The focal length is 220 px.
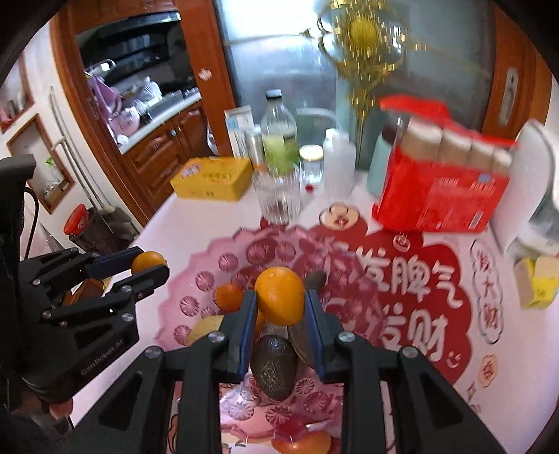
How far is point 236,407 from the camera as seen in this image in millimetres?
183

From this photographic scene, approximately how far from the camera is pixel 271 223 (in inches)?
15.84

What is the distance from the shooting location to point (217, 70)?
0.366 m

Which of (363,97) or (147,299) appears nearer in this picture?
(147,299)

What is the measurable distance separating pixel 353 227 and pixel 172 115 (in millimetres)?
1426

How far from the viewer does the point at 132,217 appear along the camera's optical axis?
3.670 feet

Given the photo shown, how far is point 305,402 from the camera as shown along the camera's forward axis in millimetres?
183

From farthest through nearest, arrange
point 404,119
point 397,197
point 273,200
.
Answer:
1. point 273,200
2. point 397,197
3. point 404,119

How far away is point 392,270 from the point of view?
313 mm

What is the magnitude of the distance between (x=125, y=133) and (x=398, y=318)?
1.432 m

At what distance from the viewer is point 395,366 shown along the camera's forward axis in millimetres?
63

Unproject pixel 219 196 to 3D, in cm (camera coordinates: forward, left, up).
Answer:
(44.9, 13.3, 9.7)

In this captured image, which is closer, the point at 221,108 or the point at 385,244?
the point at 385,244

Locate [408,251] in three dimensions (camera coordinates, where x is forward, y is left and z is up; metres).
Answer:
(0.329, -0.227, -0.019)

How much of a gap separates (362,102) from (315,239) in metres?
0.335

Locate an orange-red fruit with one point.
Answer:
[302, 442]

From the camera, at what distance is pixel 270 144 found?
396mm

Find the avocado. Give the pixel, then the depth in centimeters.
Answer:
(274, 363), 20.4 centimeters

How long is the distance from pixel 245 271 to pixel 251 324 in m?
0.220
